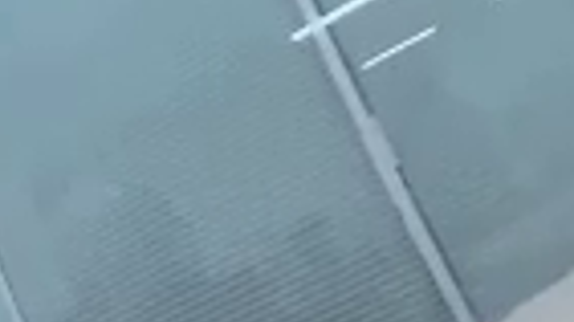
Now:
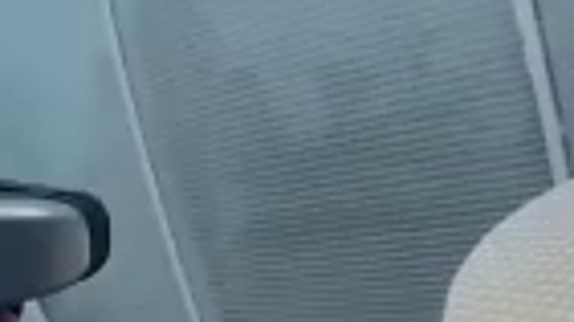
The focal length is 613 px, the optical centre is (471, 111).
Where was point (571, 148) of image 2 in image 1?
[476, 307]
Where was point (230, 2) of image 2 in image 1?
[118, 237]
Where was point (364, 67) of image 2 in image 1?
[261, 274]
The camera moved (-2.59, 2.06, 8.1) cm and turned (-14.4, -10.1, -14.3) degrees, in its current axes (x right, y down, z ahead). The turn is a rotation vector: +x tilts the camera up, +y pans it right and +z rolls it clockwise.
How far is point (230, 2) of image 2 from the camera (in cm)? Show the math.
In image 1: (118, 237)
Lens distortion: too large to triangulate
Depth by eye ≈ 139.8 cm
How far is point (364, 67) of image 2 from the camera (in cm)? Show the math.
In image 1: (261, 274)
Lens distortion: too large to triangulate
Depth by eye ≈ 133.3 cm
